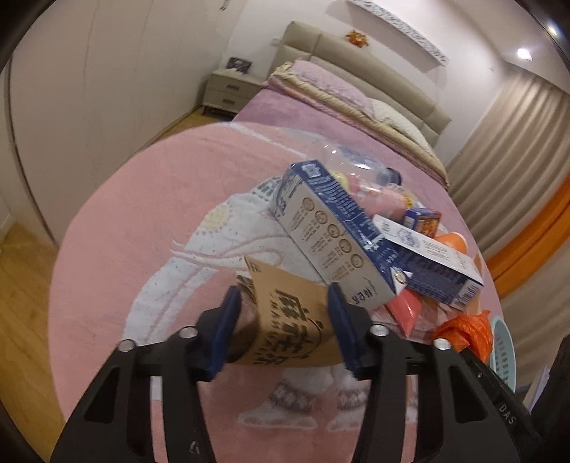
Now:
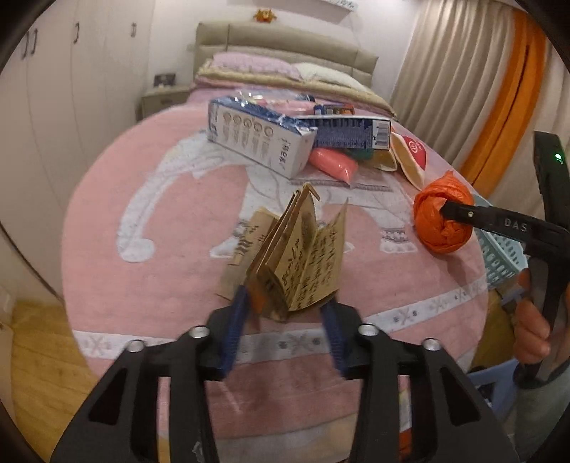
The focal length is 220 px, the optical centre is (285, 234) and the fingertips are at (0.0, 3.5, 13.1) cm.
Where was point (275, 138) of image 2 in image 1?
[360, 273]
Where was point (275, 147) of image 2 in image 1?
[354, 281]
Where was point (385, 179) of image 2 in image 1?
[438, 320]
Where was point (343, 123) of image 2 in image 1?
[439, 270]
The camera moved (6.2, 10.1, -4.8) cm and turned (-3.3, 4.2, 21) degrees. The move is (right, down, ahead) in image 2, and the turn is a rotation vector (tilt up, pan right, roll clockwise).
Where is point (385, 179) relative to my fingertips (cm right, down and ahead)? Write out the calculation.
In image 1: (438, 320)
Lens distortion: too large to triangulate
Depth ≈ 28.7 cm
Right of the camera ≈ 14.5 cm
Down from the camera ≈ -8.0 cm
From the fingertips = (right, down, depth) − fingertips = (14.5, -8.0, 28.7) − (0.0, 3.5, 13.1) = (14.5, -11.5, 15.6) cm
If I closed now, would that point be between the fingertips? no
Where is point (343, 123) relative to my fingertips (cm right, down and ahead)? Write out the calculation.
In image 1: (439, 270)
Lens distortion: too large to triangulate
Depth ≈ 21.8 cm
Right of the camera ≈ 6.5 cm
Down from the camera ≈ -12.5 cm
From the fingertips = (right, down, depth) − fingertips = (6.5, -12.5, 21.8) − (0.0, 3.5, 13.1) = (6.5, -16.0, 8.7) cm
If I closed now, would that point be between the fingertips? no
